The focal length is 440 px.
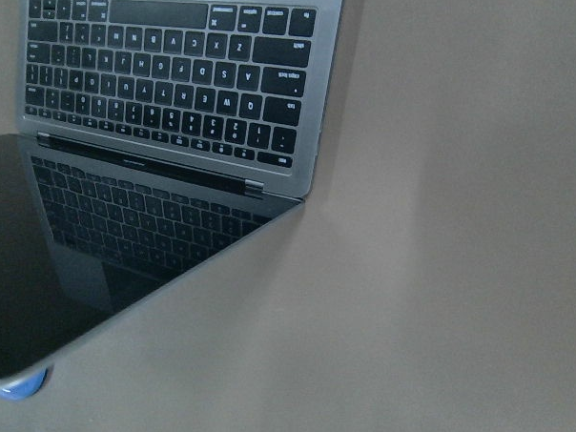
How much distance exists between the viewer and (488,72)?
24.4 centimetres

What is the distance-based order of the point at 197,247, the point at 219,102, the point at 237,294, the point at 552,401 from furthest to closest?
the point at 237,294, the point at 219,102, the point at 552,401, the point at 197,247

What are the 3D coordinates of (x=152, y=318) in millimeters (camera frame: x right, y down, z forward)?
(-117, 89, 379)

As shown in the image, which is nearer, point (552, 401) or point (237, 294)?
point (552, 401)

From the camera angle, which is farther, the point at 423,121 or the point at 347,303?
the point at 347,303

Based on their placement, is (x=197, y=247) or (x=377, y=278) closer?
(x=197, y=247)

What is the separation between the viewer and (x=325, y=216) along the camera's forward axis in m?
0.297

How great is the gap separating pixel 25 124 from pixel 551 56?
418 millimetres

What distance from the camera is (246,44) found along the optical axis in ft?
0.972

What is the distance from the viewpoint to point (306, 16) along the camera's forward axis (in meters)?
0.277

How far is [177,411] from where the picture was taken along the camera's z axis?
38.0 centimetres

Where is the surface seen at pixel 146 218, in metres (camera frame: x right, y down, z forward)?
(-0.078, 0.002, 0.244)

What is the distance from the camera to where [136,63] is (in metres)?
0.338

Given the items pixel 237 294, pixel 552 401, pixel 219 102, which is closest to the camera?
pixel 552 401

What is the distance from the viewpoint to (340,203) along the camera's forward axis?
0.291 metres

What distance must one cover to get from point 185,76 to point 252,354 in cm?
21.4

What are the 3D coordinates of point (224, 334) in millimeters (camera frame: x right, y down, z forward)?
(-50, 93, 347)

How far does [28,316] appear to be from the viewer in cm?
14.9

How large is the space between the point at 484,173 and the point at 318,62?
12.0 cm

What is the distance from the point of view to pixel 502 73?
24.1 cm

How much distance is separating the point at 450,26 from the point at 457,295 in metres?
0.156

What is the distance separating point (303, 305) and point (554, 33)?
22.0 centimetres

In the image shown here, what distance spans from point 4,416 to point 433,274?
51.1 centimetres
